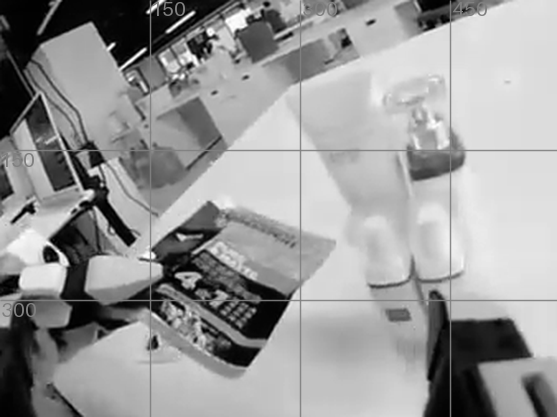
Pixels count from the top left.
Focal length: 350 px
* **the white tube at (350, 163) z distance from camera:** 217 mm
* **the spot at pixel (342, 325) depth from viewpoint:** 283 mm
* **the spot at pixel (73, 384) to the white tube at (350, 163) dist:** 422 mm
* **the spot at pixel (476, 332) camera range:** 82 mm
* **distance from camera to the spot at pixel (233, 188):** 674 mm
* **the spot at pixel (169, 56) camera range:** 4582 mm
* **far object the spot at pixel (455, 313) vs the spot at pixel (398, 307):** the spot at pixel (398, 307)
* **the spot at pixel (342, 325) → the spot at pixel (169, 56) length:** 5163 mm
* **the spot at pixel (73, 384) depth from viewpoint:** 351 mm
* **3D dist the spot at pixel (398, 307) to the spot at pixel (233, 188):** 511 mm
